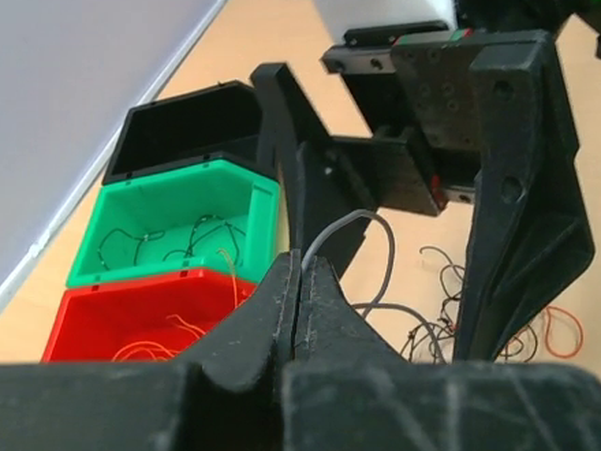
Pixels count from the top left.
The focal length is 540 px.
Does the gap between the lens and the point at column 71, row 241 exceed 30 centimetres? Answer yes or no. yes
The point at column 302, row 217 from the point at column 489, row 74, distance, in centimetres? ~11.0 centimetres
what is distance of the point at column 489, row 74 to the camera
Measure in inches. Approximately 6.5 inches.
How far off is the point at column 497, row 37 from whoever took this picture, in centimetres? About 16.9 centimetres from the camera.
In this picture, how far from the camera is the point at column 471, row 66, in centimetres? Roughly 16.9 centimetres.
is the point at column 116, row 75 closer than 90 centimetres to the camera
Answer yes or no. yes
